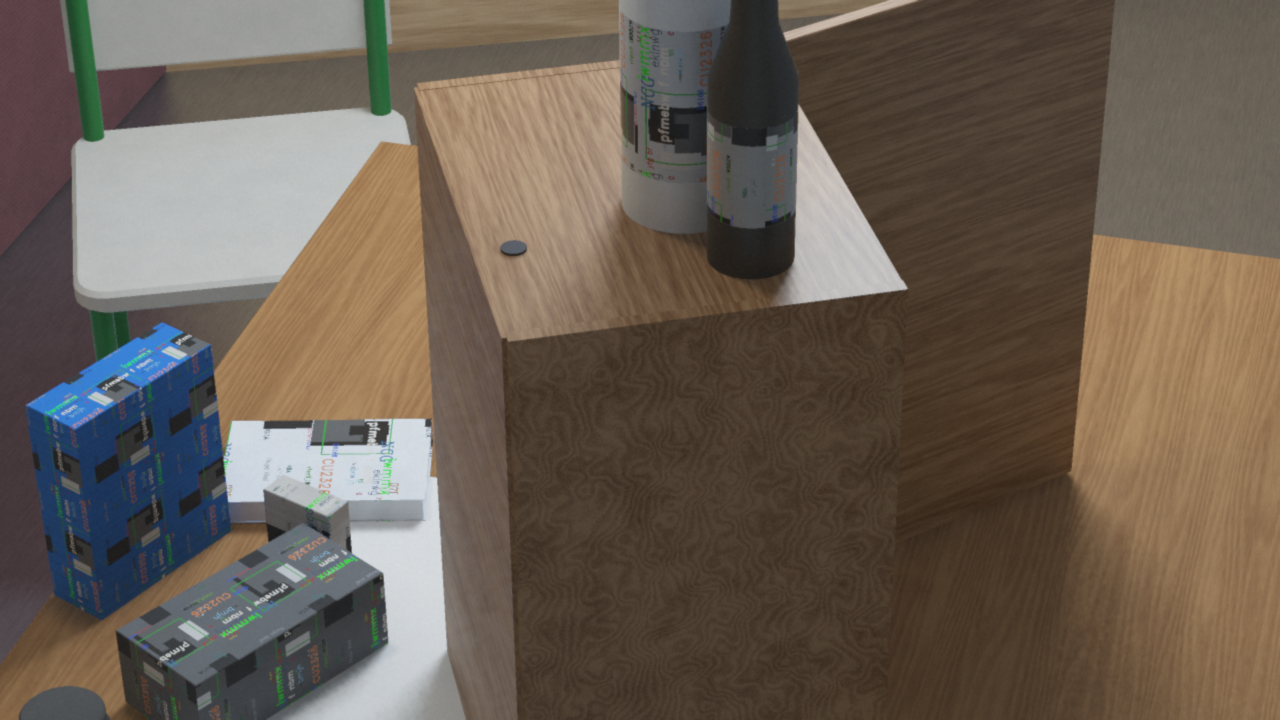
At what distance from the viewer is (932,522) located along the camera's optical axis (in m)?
2.575

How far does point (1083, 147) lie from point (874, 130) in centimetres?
24.3

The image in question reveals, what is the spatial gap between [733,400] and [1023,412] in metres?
0.716

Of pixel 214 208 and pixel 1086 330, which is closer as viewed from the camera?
pixel 1086 330

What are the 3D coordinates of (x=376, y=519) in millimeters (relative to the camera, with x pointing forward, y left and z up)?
(2601, 241, -146)

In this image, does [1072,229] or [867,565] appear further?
[1072,229]

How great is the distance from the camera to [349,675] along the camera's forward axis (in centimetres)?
241.7

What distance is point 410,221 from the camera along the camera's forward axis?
3051 millimetres

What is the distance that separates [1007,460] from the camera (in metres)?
2.592

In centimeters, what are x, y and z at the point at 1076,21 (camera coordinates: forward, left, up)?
(237.1, -36.4, 28.2)

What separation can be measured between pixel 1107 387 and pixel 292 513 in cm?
82.1

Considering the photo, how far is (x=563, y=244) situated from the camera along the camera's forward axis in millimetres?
1951

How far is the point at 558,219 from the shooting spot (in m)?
1.979

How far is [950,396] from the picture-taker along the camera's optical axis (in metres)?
2.507

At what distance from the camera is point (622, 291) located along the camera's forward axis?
190.0 cm

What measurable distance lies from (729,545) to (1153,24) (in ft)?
10.590

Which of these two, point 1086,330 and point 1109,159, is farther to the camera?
point 1109,159
